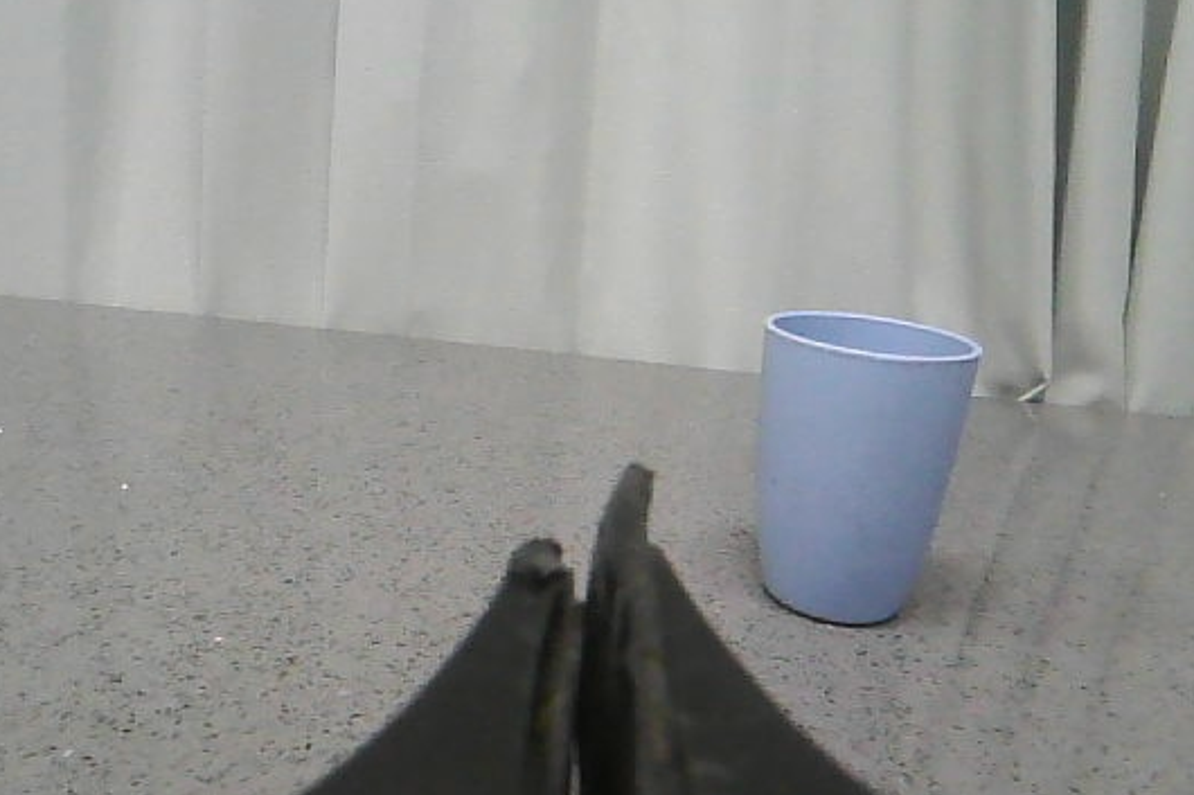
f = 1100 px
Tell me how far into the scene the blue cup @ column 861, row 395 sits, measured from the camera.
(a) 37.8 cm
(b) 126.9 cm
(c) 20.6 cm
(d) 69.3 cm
(a) 37.8 cm
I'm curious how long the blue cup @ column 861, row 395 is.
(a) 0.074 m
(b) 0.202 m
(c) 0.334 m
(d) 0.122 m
(d) 0.122 m
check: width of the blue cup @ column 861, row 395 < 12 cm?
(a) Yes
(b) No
(a) Yes
